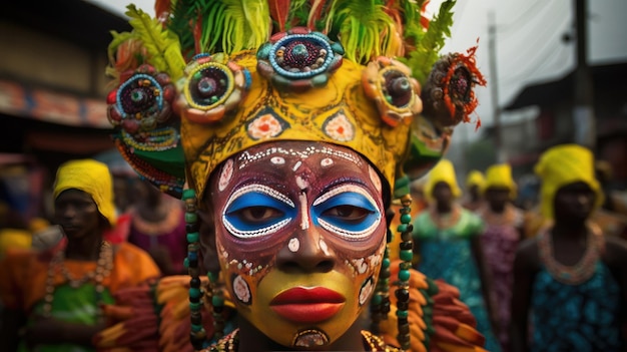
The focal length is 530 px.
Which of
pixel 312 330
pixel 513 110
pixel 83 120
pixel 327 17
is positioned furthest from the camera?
pixel 513 110

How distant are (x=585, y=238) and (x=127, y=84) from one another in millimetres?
3121

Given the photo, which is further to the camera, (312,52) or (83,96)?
(83,96)

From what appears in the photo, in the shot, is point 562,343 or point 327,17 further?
point 562,343

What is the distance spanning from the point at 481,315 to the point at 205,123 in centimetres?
405

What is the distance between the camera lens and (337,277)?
158cm

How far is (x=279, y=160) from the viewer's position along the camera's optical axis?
5.38ft

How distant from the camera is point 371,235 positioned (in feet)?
5.48

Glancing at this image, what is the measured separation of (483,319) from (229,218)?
387 centimetres

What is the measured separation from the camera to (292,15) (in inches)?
77.5

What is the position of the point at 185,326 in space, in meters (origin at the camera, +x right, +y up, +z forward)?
(-0.55, -0.65, 2.30)

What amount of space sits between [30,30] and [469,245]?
299 inches

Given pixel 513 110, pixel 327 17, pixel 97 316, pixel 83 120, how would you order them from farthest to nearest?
1. pixel 513 110
2. pixel 83 120
3. pixel 97 316
4. pixel 327 17

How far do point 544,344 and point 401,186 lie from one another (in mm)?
2338

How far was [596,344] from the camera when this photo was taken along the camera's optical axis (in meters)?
3.38

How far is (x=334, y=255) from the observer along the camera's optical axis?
1.57 metres

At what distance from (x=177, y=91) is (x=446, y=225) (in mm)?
4333

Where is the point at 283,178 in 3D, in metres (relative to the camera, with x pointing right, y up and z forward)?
(-0.09, -0.01, 1.62)

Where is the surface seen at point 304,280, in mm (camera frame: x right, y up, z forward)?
(-25, -302, 1539)

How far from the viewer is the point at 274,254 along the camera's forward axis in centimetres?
157

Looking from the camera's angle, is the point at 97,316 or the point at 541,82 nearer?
the point at 97,316

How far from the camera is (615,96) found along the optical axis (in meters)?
22.2

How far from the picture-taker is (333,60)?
5.64 feet
